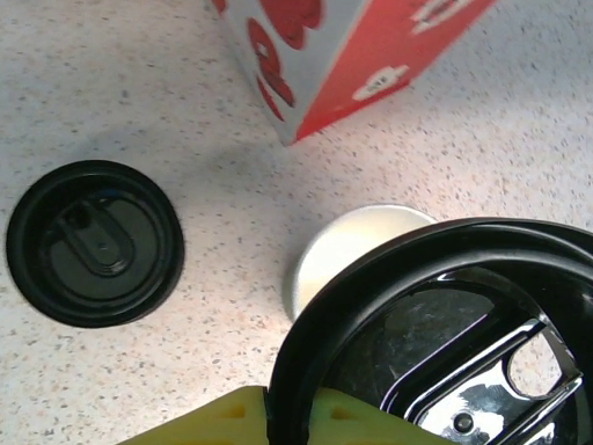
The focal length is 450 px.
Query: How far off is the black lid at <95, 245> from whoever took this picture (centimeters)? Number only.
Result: 25.2
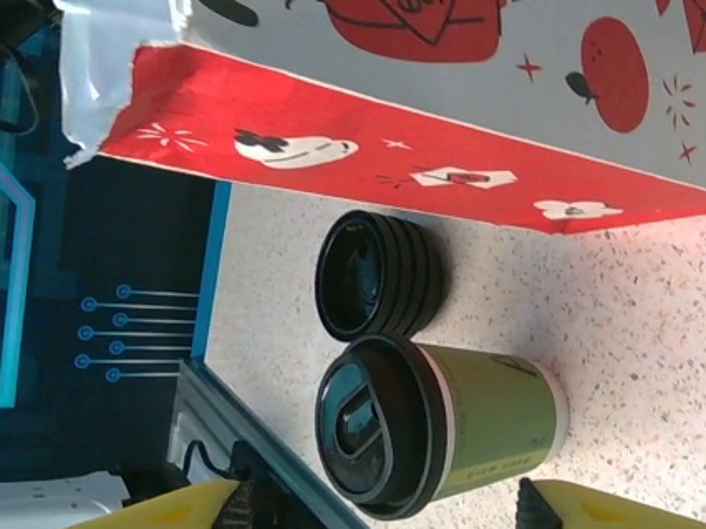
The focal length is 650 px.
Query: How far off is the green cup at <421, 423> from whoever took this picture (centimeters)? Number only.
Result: 28.7
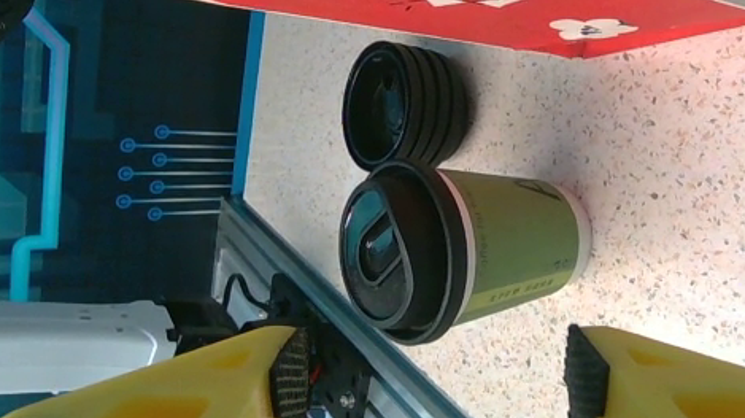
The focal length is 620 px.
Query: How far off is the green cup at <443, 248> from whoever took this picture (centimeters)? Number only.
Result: 27.5
